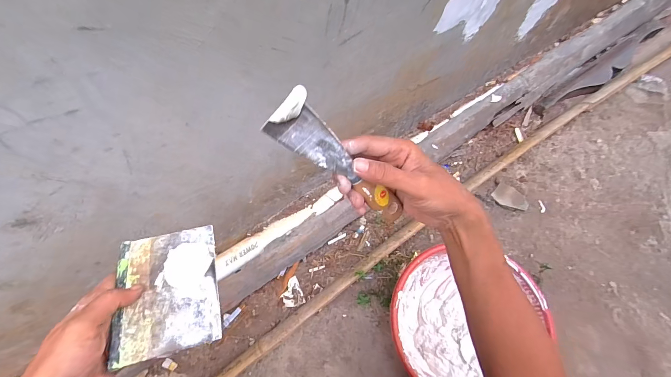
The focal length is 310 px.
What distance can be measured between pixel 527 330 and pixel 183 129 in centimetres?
40.5

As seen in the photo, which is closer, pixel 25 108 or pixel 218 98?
pixel 25 108

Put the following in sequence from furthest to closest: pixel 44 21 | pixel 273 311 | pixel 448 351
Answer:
pixel 273 311
pixel 448 351
pixel 44 21

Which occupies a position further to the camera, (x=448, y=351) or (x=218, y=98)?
(x=448, y=351)

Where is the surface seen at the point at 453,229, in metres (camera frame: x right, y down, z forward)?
(0.114, 0.040, 0.301)

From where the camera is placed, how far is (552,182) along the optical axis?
71.0 centimetres

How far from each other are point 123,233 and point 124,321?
0.592 ft

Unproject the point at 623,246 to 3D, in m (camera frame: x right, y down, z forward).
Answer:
(0.597, 0.120, 0.650)

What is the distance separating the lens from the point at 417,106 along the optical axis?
24.47 inches

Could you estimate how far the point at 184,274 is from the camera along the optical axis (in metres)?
0.296

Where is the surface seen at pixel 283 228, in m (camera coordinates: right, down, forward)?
(-0.104, 0.079, 0.614)

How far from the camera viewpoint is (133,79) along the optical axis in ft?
0.875

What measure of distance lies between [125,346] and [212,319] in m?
0.071

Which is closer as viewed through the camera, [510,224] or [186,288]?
[186,288]

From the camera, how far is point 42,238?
1.102 feet

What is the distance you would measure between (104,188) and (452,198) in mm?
361

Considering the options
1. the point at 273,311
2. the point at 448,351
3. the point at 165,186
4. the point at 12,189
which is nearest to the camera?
the point at 12,189

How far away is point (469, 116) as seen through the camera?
2.287 feet

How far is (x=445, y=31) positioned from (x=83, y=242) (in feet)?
1.899

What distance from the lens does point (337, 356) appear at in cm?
57.3

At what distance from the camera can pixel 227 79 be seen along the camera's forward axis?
0.320 meters

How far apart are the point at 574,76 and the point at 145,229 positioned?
1003 mm

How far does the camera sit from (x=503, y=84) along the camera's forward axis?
74.2 centimetres
